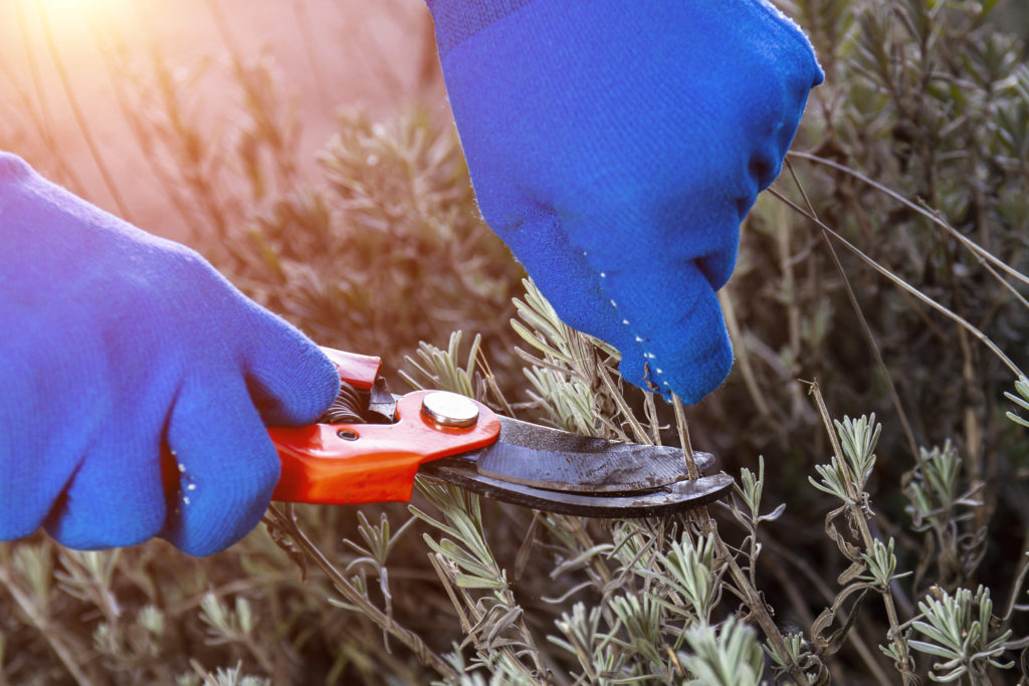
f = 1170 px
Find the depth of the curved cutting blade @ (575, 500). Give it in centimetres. roughly 30.6 cm
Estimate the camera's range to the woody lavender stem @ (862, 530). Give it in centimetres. roughly 29.3 cm
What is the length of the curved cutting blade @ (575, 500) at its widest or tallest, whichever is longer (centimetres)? roughly 7.9 cm
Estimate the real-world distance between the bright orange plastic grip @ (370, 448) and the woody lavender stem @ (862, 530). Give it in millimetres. roughly 131 mm
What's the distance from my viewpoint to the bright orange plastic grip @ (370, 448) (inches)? roughly 12.6 in
